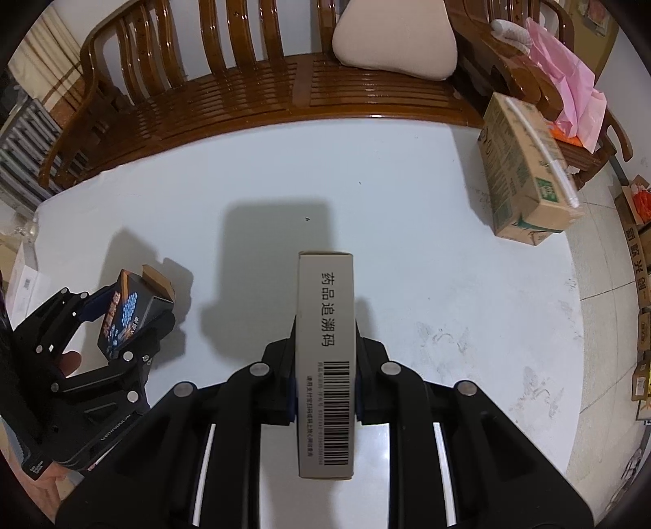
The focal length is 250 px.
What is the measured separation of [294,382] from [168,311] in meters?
0.123

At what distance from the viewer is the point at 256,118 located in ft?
1.938

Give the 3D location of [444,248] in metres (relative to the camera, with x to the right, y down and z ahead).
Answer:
(0.098, -0.010, 0.191)

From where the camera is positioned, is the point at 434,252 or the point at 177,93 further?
the point at 177,93

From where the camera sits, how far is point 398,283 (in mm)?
185

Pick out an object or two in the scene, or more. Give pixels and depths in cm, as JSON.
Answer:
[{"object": "white box", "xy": [325, 346], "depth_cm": 7.4}, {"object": "larger cardboard carton", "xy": [525, 174], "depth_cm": 13.4}]

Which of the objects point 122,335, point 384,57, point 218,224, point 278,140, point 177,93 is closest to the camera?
point 122,335

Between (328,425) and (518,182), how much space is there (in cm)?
20.2

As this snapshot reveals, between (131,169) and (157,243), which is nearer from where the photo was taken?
(157,243)

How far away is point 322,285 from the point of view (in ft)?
0.265

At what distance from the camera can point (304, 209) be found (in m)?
0.215

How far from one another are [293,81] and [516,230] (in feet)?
2.561

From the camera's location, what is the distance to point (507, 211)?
0.167m

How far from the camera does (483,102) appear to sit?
491 millimetres

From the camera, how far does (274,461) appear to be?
14.5 cm

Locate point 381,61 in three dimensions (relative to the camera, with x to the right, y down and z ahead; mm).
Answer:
(179, -642, 602)

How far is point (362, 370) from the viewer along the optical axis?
3.02 inches

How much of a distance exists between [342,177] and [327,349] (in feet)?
0.601
